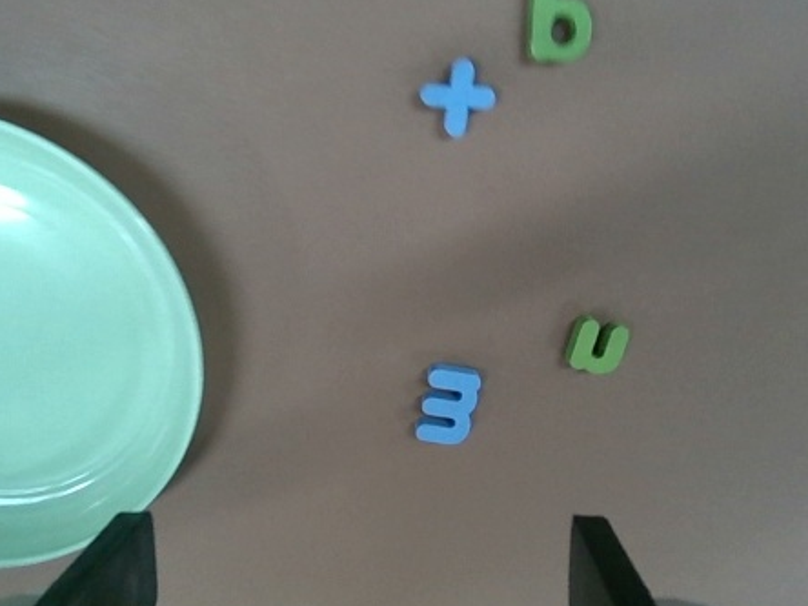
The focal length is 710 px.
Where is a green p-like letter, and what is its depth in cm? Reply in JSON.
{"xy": [559, 30], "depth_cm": 28.3}
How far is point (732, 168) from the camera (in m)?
0.305
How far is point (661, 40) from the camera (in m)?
0.288
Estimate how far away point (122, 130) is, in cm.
28.4
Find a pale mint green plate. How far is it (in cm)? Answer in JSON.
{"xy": [10, 344], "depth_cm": 30.3}
